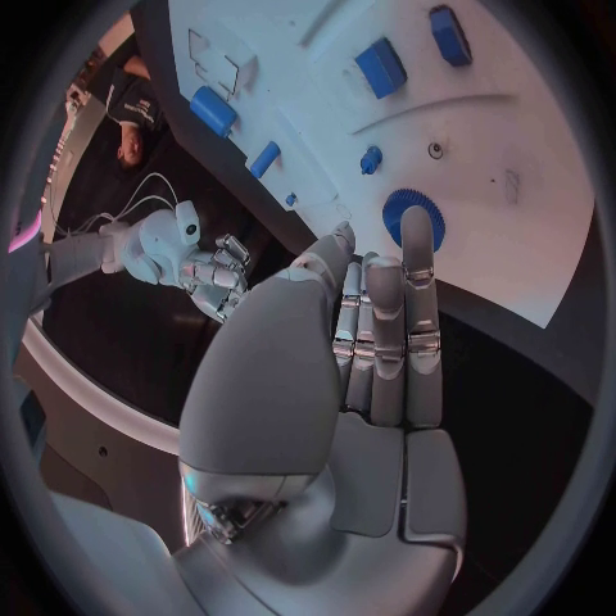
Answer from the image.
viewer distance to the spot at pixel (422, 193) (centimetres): 11.1
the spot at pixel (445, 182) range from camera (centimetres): 8.7
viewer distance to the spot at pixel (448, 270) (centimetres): 15.2
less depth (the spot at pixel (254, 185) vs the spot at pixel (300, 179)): spot at pixel (300, 179)
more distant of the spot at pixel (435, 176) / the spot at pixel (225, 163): spot at pixel (225, 163)
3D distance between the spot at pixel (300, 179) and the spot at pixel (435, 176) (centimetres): 15.7
